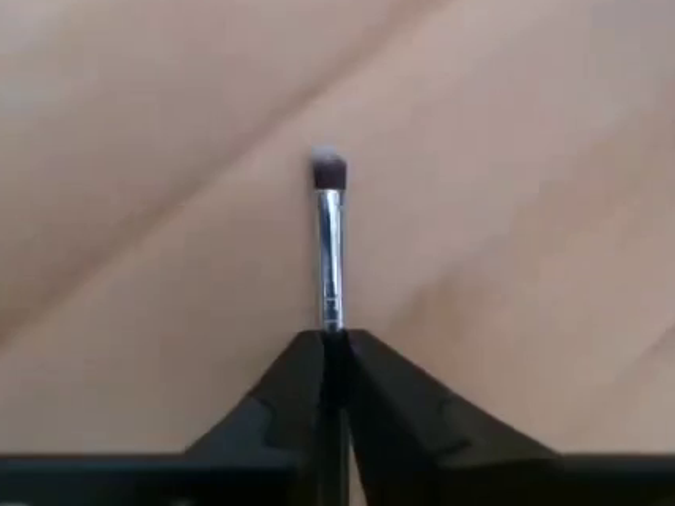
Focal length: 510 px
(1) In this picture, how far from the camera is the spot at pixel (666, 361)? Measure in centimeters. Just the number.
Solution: 12
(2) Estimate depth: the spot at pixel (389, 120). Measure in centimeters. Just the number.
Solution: 11
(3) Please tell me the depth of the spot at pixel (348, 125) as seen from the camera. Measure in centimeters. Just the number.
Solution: 10
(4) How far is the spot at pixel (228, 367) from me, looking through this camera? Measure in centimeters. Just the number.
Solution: 10
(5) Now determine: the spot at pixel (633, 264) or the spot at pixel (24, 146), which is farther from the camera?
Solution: spot at pixel (633, 264)
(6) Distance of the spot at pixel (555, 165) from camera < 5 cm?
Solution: no
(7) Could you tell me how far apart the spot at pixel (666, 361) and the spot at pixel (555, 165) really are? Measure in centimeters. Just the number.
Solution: 5
